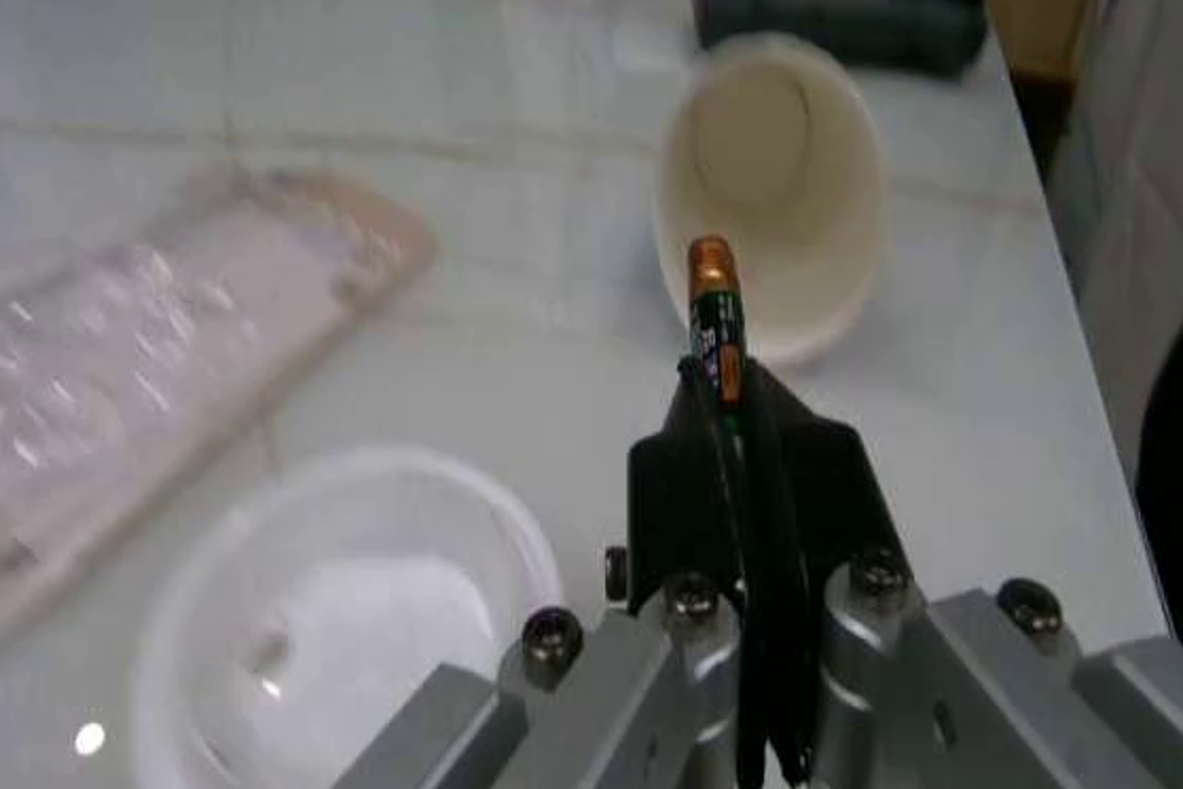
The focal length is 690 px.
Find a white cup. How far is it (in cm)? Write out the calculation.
Position in the image: (765, 191)
Edge pixels: (654, 203), (883, 203)
Apparent size = 883 − 654 = 229 px
Physical size ≈ 8.7 cm
Depth = focal length × physical size ÷ apparent size = 690 × 8.7 ÷ 229 = 26.2 cm
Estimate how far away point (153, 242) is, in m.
0.313
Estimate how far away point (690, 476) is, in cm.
11.2
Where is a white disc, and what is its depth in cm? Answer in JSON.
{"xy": [346, 635], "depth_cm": 19.6}
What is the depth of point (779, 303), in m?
0.277
